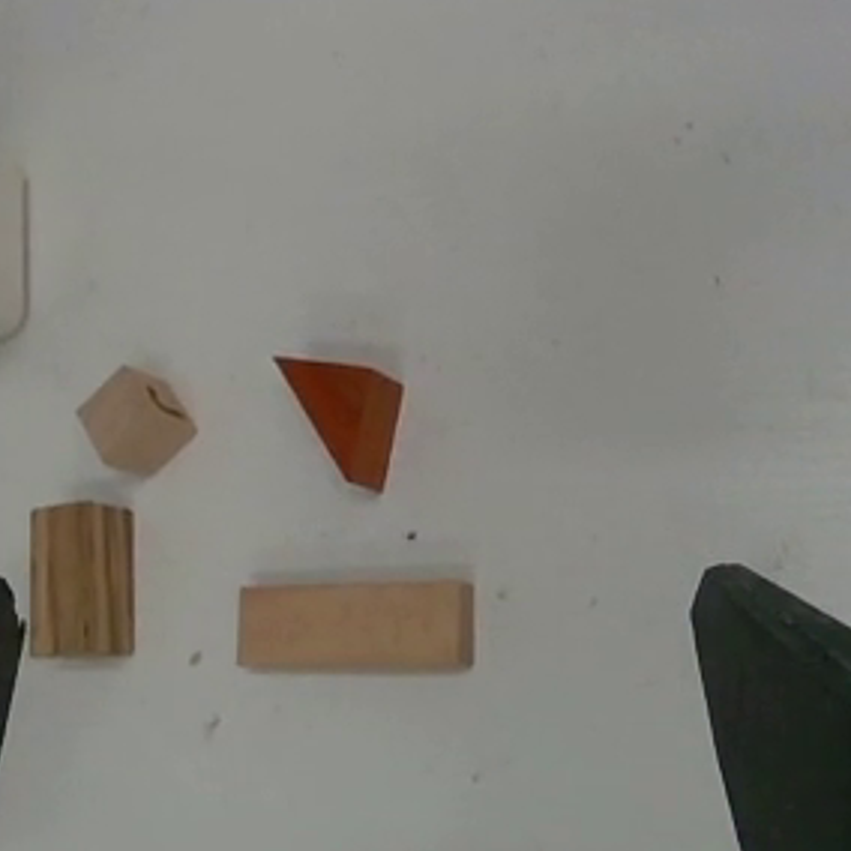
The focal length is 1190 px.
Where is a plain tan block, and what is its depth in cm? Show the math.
Pixel: (412, 627)
Edge pixels: (355, 585), (355, 669)
Span in the image = 669 - 585 = 84 px
Real span ≈ 2.9 cm
Depth = focal length * real span / span in the image = 1190 * 2.9 / 84 = 41.1 cm
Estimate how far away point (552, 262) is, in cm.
42.9
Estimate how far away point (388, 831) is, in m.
0.415
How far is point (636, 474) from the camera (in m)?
0.401
